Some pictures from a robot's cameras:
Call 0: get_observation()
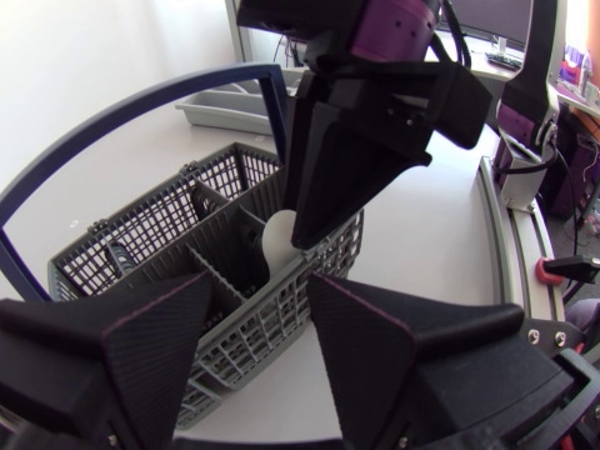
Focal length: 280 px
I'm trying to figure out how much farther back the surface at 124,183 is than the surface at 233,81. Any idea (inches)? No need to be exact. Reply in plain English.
I'd say 12 inches.
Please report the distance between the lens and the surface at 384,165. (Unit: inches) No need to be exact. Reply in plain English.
The surface at 384,165 sits about 5 inches away.
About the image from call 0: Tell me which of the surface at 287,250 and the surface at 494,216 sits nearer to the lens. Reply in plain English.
Pretty sure it's the surface at 287,250.
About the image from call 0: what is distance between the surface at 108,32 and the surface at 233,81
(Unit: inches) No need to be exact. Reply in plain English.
That's roughly 31 inches.
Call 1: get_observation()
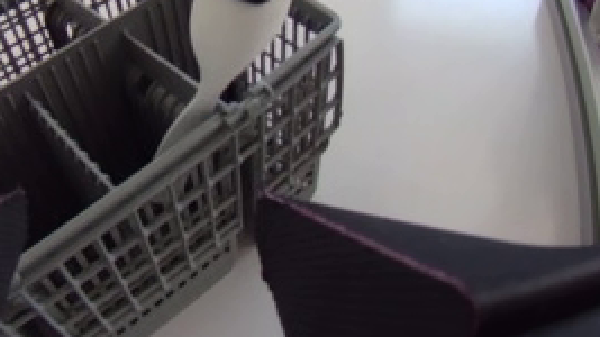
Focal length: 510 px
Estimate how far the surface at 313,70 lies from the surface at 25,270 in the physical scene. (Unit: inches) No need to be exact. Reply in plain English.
Around 5 inches.
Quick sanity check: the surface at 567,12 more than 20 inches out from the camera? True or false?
False
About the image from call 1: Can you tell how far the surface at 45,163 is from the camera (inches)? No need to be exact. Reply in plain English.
Around 8 inches.
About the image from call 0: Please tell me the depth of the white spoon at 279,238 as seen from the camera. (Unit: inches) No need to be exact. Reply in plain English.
7 inches or so.
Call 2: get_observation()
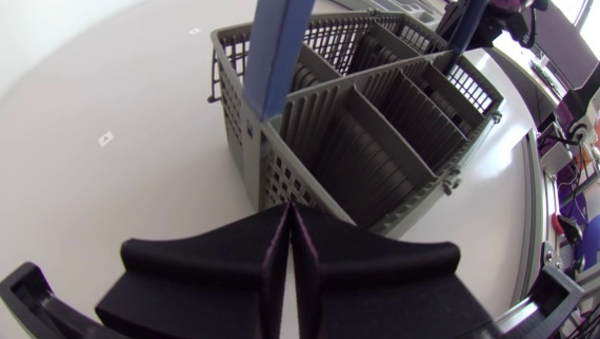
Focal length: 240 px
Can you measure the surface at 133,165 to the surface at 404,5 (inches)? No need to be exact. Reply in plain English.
I'd say 26 inches.
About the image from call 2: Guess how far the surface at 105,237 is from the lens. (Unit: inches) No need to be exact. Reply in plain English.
Estimated at 6 inches.
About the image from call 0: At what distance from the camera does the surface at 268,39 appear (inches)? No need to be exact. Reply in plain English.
50 inches, roughly.
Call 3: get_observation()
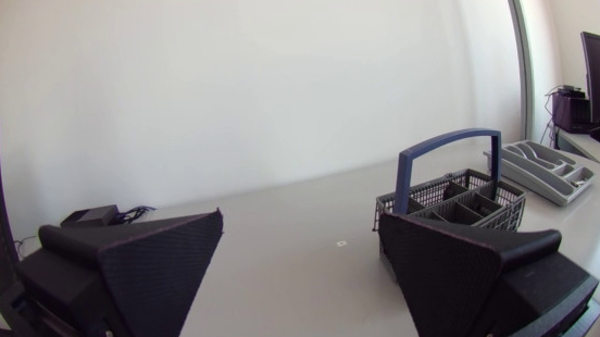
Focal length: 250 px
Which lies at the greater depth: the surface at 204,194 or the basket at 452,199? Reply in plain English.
The surface at 204,194 lies farther out.
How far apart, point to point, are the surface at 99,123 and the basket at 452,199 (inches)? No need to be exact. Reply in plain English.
Around 40 inches, point to point.
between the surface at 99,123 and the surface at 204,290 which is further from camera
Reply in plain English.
The surface at 99,123 is deeper.
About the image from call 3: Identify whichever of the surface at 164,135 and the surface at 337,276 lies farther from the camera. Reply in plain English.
The surface at 164,135.
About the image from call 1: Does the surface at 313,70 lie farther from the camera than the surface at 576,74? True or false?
False
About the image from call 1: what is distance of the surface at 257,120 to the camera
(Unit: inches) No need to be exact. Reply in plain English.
The surface at 257,120 sits about 7 inches away.
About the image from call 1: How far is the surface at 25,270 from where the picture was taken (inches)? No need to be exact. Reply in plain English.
It's about 5 inches away.
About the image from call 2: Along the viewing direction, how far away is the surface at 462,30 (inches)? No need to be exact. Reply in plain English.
The camera is 7 inches from the surface at 462,30.
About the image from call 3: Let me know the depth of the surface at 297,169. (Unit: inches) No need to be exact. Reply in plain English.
Somewhere near 32 inches.
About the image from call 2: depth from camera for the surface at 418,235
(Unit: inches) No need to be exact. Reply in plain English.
The camera is 8 inches from the surface at 418,235.
